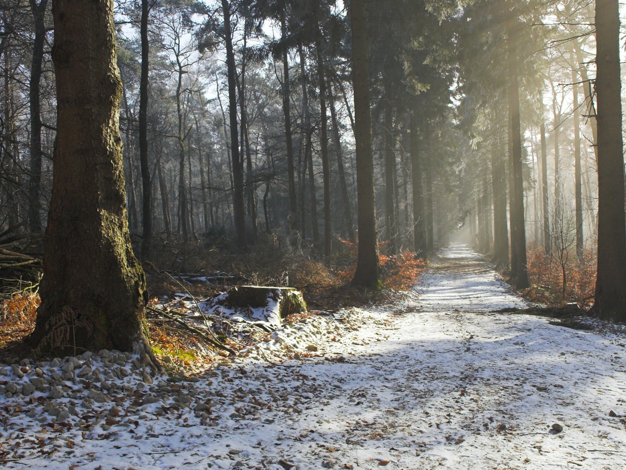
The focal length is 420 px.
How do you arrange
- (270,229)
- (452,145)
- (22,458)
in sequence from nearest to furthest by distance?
(22,458) < (452,145) < (270,229)

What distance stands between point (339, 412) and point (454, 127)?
21.1 m

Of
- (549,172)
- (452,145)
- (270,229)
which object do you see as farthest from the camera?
(549,172)

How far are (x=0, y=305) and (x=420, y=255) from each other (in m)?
20.5

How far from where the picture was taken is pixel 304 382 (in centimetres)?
485

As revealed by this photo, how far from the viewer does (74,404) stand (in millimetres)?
3324

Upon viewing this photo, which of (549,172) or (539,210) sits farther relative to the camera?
(549,172)

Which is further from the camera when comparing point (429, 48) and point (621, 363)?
point (429, 48)

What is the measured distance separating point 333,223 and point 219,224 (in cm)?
1714

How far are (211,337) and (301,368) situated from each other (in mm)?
1283

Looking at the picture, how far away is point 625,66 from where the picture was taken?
886 inches

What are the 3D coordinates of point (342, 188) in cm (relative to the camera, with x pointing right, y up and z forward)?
(163, 259, 2362)

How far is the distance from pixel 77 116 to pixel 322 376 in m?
3.94

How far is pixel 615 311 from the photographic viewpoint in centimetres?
817

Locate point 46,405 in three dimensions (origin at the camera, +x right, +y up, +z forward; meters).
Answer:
(-2.06, -1.31, 3.18)

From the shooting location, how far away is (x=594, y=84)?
8.58m

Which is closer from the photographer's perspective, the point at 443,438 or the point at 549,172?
the point at 443,438

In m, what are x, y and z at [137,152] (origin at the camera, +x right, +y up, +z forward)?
(-15.03, 7.01, 35.50)

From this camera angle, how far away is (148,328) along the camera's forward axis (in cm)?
473

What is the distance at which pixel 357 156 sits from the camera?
472 inches

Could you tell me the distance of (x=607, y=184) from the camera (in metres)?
8.32

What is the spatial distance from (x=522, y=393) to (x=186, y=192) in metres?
29.4

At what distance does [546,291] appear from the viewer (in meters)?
13.6
